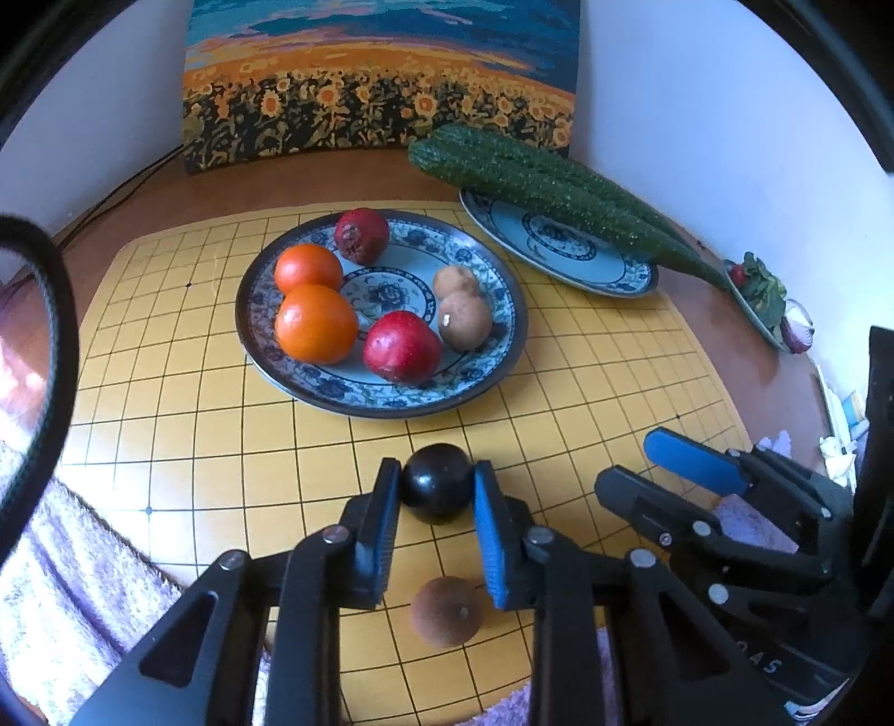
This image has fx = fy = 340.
If the dark red fruit at (362, 235) were put where the dark plum is and the dark plum where the dark red fruit at (362, 235) is, would the dark plum be moving away from the camera?
yes
If someone said the dark red fruit at (362, 235) is farther from the camera than the dark plum, would they be right or wrong?
right
